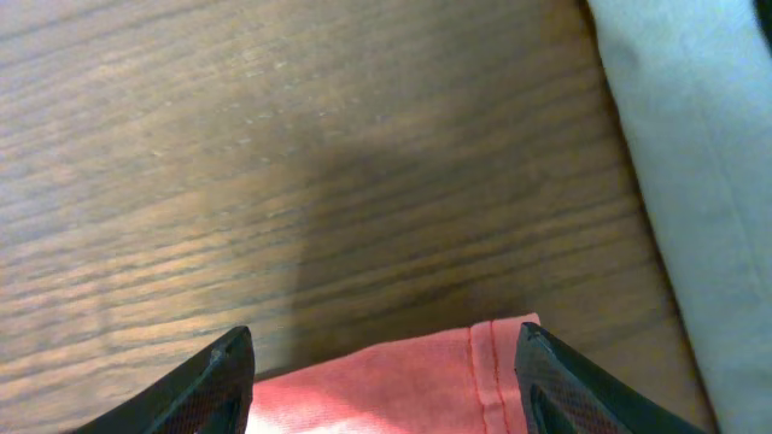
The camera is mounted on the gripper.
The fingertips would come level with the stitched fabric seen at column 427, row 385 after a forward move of 1 centimetre.
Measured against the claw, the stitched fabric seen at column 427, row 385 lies right.
